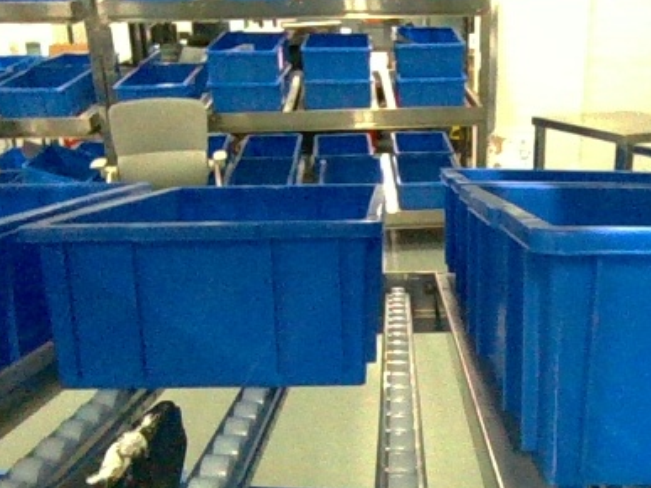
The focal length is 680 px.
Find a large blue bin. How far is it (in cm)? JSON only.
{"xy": [244, 286], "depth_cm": 66.0}
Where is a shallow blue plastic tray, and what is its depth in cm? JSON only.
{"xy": [9, 325], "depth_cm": 69.2}
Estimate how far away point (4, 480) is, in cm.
51.0
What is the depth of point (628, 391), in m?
0.425
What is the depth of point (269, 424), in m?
0.661
